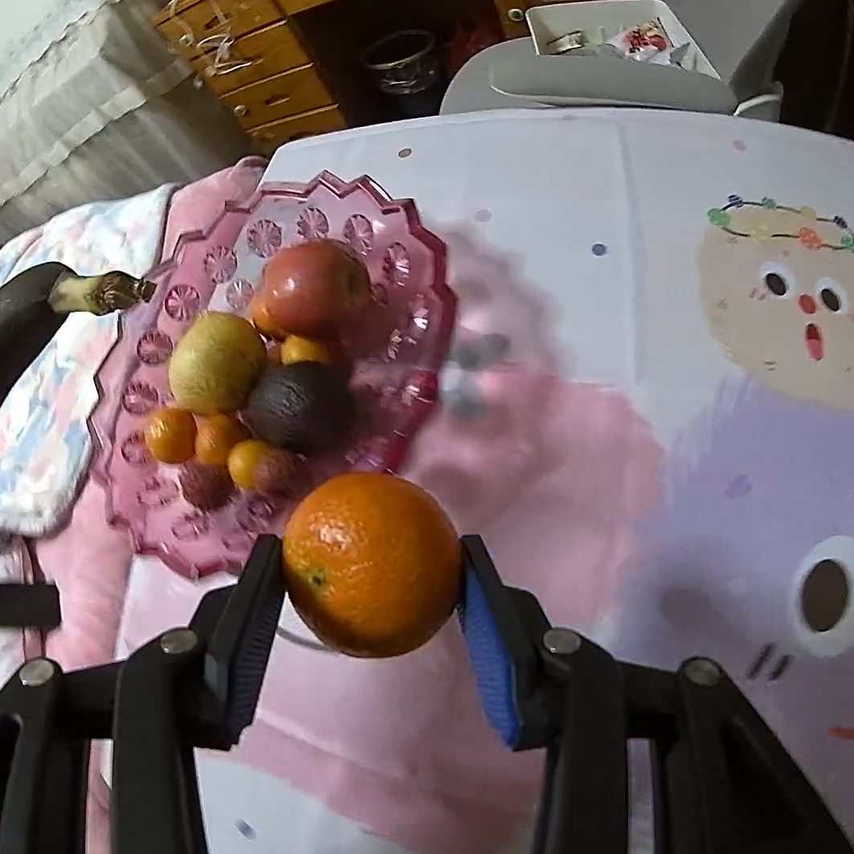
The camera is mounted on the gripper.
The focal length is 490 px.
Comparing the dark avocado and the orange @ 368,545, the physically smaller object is the orange.
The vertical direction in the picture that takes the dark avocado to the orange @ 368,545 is down.
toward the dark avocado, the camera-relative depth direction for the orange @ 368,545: farther
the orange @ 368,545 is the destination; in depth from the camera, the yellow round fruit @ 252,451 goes closer
